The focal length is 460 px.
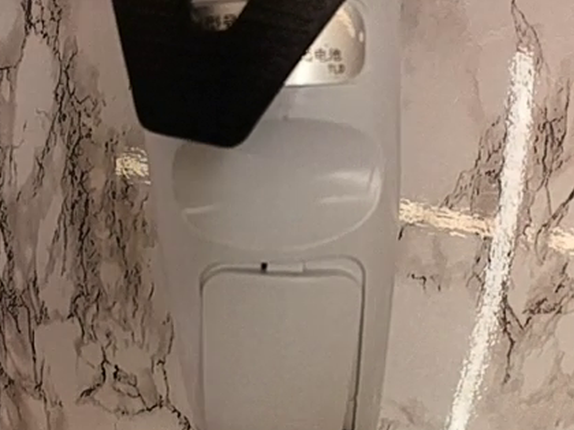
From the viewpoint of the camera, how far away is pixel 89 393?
0.635ft

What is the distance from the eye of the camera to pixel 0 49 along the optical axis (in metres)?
0.193

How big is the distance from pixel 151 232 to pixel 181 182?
0.125 metres

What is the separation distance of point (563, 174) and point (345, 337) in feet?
0.458

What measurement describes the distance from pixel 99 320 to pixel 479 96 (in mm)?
187

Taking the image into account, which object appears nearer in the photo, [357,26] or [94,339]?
[357,26]

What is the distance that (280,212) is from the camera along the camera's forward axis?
6.9 cm

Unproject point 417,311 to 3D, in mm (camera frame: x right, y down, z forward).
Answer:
(52, 38, 174)

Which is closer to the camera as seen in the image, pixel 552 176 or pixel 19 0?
pixel 552 176

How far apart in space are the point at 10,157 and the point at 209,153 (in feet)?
0.583

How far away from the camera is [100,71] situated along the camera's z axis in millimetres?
186

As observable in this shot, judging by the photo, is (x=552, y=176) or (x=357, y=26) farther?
(x=552, y=176)

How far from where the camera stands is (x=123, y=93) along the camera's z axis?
185 mm

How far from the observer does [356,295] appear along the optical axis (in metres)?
0.075

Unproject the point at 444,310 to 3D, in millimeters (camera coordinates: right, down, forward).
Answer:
(63, 37, 173)

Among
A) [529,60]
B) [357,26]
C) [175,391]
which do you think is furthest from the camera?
[175,391]

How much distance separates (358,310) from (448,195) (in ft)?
0.360

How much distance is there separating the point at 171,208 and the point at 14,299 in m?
0.176

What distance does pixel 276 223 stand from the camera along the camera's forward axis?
70mm

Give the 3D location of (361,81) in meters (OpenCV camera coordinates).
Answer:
(0.011, -0.019, 0.065)

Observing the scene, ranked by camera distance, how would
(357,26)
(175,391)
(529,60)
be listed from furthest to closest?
(175,391), (529,60), (357,26)

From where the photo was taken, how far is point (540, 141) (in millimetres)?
165

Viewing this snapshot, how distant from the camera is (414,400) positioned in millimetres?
175
